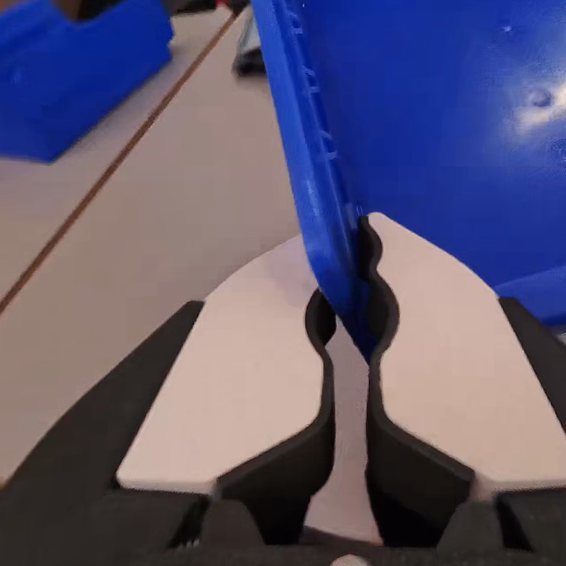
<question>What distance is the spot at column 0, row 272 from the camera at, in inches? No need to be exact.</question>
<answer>19</answer>
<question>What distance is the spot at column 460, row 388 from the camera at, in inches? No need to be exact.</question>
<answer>3</answer>
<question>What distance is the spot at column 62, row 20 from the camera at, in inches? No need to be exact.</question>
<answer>31</answer>
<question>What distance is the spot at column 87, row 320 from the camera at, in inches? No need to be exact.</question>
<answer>16</answer>
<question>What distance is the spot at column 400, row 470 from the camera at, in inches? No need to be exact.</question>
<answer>3</answer>
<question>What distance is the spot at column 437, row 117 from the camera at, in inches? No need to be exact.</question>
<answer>8</answer>
